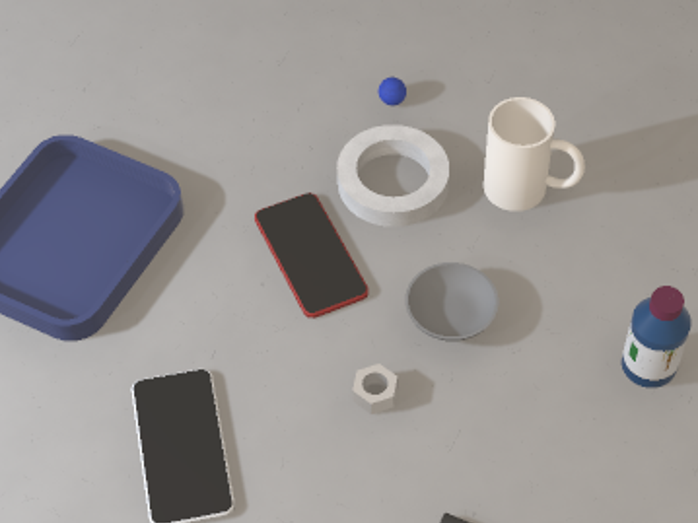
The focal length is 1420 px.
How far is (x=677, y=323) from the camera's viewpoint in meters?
1.272

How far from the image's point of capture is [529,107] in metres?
1.430

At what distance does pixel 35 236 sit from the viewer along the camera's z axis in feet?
4.785

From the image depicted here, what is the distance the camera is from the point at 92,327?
4.537ft

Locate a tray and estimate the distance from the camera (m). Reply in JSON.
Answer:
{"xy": [67, 238], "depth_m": 1.456}

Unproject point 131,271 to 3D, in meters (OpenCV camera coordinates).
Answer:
(-0.210, 0.010, 1.408)

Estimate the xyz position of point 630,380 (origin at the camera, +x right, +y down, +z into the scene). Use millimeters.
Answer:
(270, 113, 1344)

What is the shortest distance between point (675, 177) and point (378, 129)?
31.8 centimetres

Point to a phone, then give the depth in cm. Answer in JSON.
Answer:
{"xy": [181, 450], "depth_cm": 130.5}

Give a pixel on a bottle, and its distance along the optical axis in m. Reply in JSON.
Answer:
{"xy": [656, 339], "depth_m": 1.276}

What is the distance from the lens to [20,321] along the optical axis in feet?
4.592

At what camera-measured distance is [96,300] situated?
55.56 inches

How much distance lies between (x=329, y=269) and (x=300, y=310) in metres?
0.052

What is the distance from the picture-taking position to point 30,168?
148.5cm

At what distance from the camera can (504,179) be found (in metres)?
1.432
